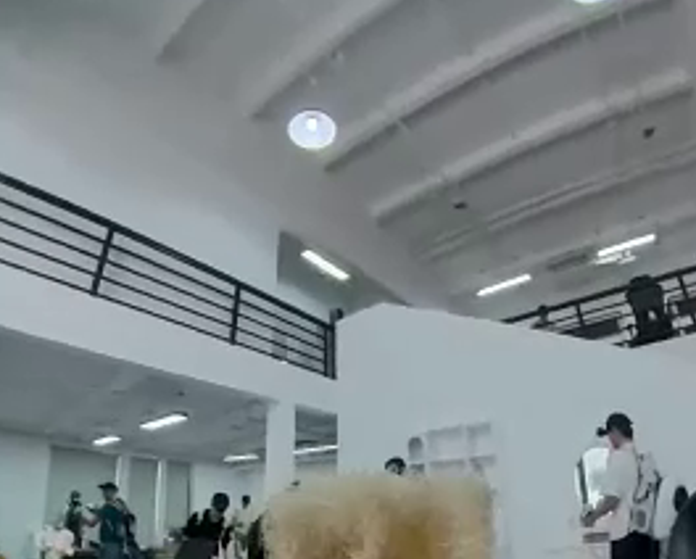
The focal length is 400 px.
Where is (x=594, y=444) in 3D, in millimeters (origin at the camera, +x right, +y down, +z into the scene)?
(2056, 1274, 2722)

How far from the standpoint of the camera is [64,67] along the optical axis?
353.2 centimetres

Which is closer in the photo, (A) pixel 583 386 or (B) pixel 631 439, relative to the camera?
(B) pixel 631 439

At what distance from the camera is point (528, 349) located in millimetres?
3442

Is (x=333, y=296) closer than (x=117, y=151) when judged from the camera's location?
No

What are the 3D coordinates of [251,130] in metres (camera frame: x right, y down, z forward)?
(-1.249, -1.981, 5.226)

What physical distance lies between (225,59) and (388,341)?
3845mm

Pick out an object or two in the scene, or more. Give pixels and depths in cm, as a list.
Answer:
- sponge (378, 526): 9.1 cm

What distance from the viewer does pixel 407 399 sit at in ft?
12.762

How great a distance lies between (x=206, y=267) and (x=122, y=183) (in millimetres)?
1185

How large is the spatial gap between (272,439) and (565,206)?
5.338 m

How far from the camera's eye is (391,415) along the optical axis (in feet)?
12.799

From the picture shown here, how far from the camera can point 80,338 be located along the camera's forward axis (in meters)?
2.768

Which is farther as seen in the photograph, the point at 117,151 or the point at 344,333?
the point at 344,333

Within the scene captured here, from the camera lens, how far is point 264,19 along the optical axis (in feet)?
13.824

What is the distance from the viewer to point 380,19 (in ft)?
13.900

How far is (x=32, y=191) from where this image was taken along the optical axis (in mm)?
2918

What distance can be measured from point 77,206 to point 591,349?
469.1cm
